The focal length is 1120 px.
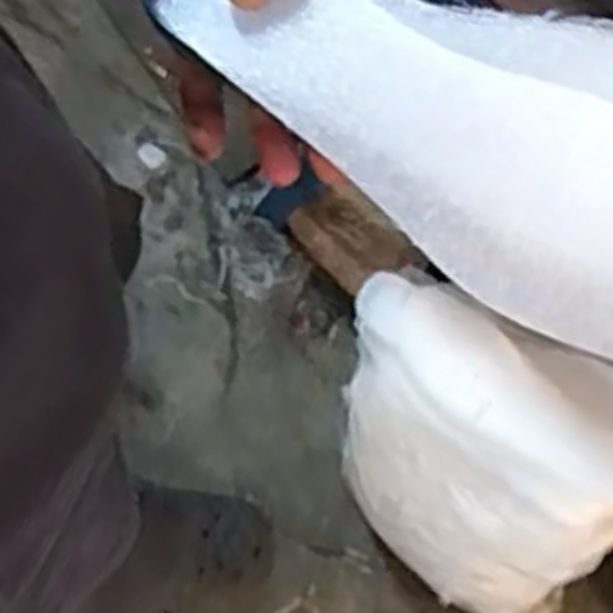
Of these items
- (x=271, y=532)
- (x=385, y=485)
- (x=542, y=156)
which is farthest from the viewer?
(x=271, y=532)

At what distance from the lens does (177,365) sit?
55.34 inches

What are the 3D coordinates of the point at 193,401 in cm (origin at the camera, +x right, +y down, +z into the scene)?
(-13.9, 11.6, 139.2)

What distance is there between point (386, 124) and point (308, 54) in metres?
0.039

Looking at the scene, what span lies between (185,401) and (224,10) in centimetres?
101.6

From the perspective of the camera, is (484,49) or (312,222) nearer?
(484,49)

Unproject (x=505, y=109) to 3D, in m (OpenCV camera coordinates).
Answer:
(0.071, -0.070, 0.396)

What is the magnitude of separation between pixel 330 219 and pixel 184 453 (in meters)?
0.332

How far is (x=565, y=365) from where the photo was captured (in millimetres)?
1044

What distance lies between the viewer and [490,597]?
1.204 metres

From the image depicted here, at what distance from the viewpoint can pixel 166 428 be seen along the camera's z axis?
1.374m

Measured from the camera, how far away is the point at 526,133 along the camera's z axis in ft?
1.301

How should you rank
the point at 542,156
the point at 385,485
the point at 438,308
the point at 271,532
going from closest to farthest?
the point at 542,156, the point at 438,308, the point at 385,485, the point at 271,532

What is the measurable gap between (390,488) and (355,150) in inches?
31.07

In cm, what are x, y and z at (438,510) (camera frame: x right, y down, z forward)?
(12.9, 19.8, 110.2)

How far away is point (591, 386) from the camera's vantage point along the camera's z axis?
1032mm

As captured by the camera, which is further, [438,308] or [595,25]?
[438,308]

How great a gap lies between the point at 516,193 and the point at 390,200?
0.045 metres

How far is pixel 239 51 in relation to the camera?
407mm

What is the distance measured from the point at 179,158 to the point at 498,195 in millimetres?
1110

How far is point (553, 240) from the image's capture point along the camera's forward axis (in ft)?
1.306

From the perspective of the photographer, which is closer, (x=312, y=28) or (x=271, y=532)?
(x=312, y=28)

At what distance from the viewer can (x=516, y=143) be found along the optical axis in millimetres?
396
